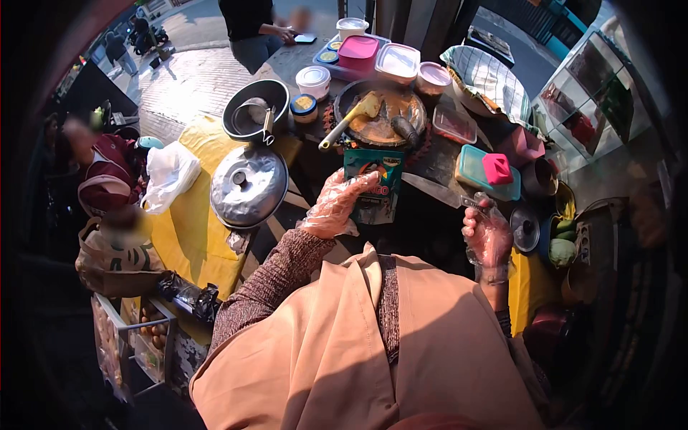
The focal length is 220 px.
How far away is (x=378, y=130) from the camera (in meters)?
0.647

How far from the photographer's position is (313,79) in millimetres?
614

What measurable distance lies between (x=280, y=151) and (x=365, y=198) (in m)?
0.453

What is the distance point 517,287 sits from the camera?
60.0 cm

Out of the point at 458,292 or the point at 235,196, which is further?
the point at 235,196

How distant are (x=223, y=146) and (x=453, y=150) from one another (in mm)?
838

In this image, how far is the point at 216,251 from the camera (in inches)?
24.12

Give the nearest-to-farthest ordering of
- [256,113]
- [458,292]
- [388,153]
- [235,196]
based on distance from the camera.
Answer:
[458,292]
[388,153]
[235,196]
[256,113]

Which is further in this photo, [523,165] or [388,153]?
[523,165]

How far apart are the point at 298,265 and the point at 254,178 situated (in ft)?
1.360

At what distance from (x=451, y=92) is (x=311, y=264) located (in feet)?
2.859

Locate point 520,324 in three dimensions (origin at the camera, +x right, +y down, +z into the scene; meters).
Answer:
(0.617, 0.370, 0.568)

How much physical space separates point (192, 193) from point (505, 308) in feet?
3.291

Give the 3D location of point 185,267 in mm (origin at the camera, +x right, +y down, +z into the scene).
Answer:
(-587, 157, 599)

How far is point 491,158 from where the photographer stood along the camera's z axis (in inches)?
22.86

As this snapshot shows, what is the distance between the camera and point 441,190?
1.277 feet

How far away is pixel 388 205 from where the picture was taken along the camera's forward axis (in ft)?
1.145

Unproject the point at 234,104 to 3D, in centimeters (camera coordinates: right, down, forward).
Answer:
(-41.9, -42.0, 61.7)

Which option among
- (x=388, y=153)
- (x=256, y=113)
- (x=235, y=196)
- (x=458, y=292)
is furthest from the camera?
(x=256, y=113)

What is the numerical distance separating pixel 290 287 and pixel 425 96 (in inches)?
28.59

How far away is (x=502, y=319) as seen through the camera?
315 millimetres

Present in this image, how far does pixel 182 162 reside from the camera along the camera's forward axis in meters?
0.610
